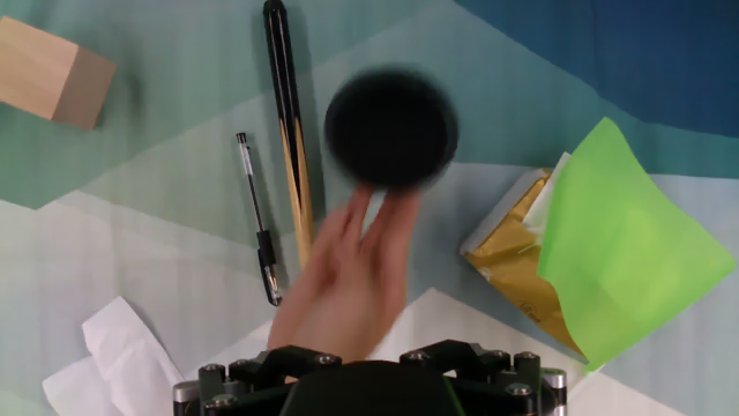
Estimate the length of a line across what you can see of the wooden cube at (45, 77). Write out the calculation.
Real span ~ 5.7 cm
Edge pixels: (33, 112), (60, 38)
Apparent span = sqrt((60 - 33)**2 + (112 - 38)**2) = 79 px
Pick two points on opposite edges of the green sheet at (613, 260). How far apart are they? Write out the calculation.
Real span ~ 13.0 cm
Edge pixels: (553, 192), (666, 320)
Apparent span = sqrt((666 - 553)**2 + (320 - 192)**2) = 171 px
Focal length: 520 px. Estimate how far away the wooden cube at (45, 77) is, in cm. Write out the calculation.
Depth = focal length * real span / apparent span = 520 * 5.7 / 79 = 37.5 cm
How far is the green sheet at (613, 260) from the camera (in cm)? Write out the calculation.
Depth = focal length * real span / apparent span = 520 * 13.0 / 171 = 39.5 cm
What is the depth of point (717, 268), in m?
0.398
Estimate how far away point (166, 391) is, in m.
0.441
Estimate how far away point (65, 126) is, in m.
0.440
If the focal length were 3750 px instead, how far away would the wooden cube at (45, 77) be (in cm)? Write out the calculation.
Depth = focal length * real span / apparent span = 3750 * 5.7 / 79 = 270.6 cm
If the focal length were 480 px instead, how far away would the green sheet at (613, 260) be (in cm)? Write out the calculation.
Depth = focal length * real span / apparent span = 480 * 13.0 / 171 = 36.5 cm
